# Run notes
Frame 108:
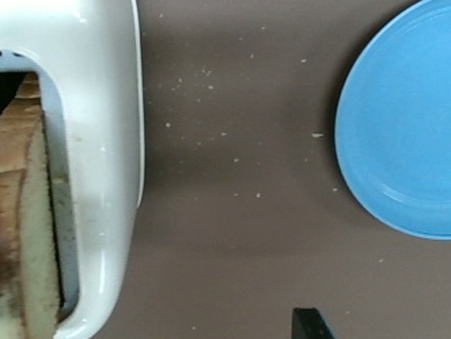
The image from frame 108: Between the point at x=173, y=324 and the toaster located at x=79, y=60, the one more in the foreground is the toaster located at x=79, y=60.
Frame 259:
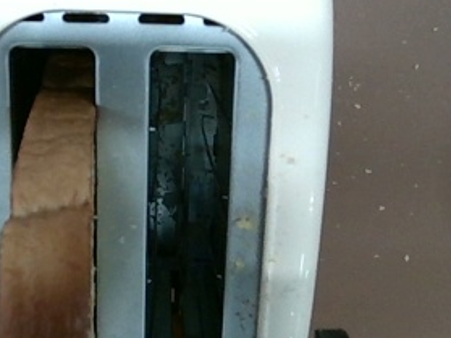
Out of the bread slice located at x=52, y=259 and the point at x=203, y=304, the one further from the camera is the point at x=203, y=304.
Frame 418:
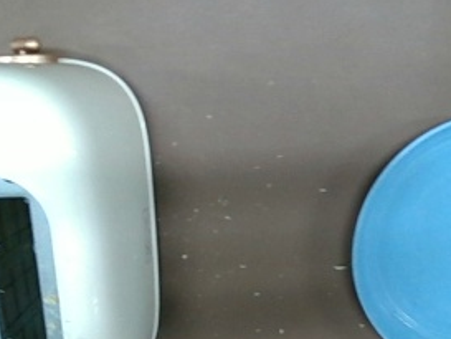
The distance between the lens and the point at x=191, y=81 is 46.0 cm.
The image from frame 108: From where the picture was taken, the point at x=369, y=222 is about 45.8 cm away.
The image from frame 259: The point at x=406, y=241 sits 38.5 cm from the camera.
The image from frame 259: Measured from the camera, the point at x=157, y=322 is 22.1 cm away.
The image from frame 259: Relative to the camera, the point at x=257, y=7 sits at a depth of 17.5 cm.
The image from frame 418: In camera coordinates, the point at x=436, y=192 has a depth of 45.9 cm.
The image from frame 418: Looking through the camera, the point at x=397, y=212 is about 46.1 cm away.
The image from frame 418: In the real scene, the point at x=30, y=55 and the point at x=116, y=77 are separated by 6.3 cm, point to point.
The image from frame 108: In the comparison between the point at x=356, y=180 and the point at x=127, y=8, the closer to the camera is the point at x=127, y=8.
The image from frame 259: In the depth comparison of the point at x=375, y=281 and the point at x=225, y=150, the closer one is the point at x=225, y=150.
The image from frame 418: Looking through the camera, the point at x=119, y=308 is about 34.7 cm away.
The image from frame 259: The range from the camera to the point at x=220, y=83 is 19.6 cm.
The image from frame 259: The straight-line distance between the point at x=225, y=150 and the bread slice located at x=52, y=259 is 8.1 cm.
